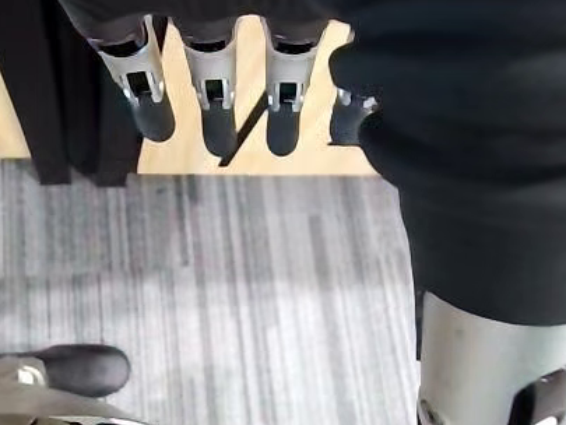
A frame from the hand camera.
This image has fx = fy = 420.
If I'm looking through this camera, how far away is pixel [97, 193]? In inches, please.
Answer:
25.9
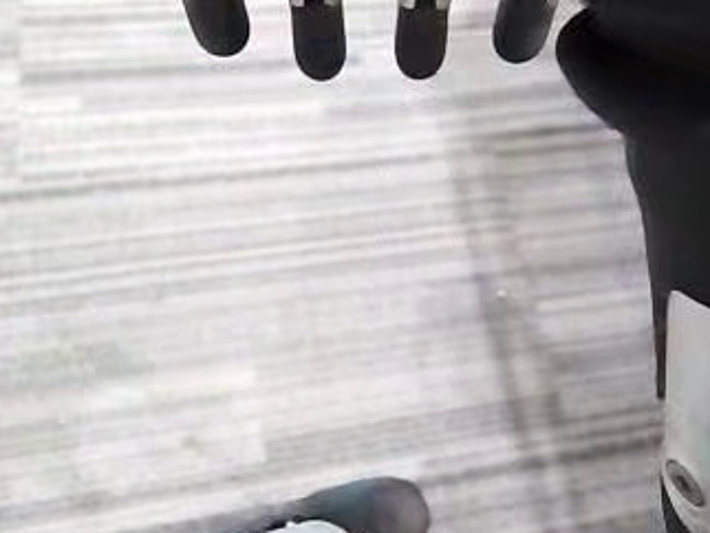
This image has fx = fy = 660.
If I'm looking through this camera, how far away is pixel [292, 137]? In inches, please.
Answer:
25.7
